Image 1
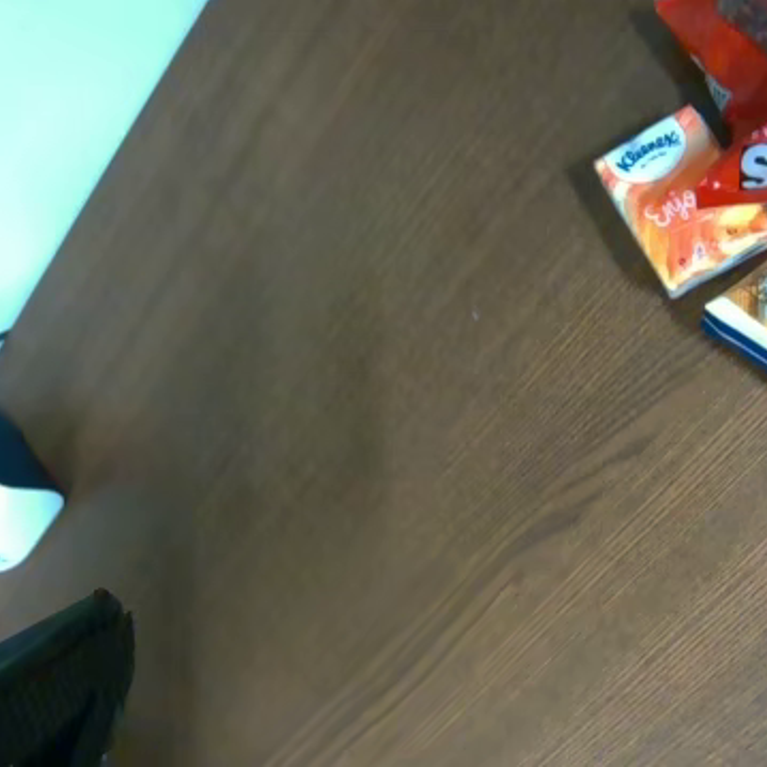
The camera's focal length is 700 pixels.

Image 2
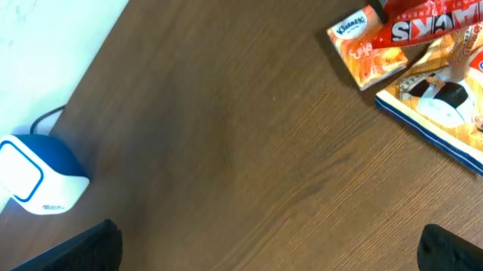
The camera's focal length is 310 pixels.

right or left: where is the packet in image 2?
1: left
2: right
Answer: 2
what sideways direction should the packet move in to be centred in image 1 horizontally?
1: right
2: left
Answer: 2
